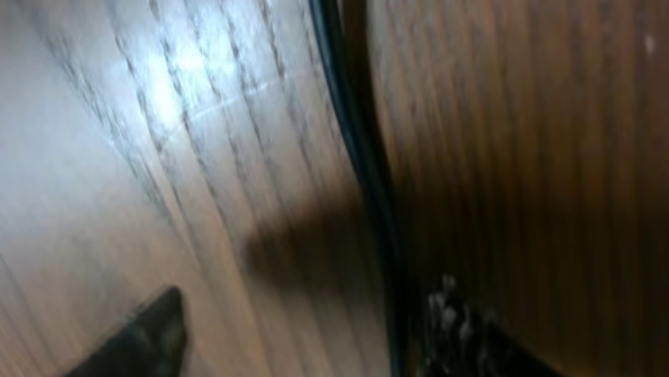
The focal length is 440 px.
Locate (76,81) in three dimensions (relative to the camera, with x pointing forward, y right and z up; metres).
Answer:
(0.096, -0.061, 0.025)

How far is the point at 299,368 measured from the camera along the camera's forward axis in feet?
0.40

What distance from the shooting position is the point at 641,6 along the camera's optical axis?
68 mm

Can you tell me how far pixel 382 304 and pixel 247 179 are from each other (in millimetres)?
43

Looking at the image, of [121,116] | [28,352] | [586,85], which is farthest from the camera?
[28,352]

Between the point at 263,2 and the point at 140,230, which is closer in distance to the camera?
the point at 263,2

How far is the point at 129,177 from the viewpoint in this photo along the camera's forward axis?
10.6cm

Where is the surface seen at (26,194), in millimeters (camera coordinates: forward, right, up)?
(118, -89, -2)

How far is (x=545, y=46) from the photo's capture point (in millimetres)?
73

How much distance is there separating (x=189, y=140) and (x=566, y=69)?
2.94 inches

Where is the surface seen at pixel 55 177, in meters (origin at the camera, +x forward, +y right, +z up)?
(0.112, -0.076, 0.003)

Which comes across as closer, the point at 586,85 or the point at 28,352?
the point at 586,85

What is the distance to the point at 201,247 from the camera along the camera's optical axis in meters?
0.11

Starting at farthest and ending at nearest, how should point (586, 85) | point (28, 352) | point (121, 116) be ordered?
point (28, 352) > point (121, 116) > point (586, 85)

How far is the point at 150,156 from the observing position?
0.10m

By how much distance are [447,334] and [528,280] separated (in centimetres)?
2.3

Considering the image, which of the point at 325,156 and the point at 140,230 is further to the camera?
the point at 140,230

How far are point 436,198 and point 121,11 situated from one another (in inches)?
2.97

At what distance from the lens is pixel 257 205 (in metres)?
0.10

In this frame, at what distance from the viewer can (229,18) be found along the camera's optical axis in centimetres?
8.1

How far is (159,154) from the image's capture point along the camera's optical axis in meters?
0.10

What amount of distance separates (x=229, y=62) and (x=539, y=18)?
0.182 feet

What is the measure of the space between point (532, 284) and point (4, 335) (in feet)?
0.59
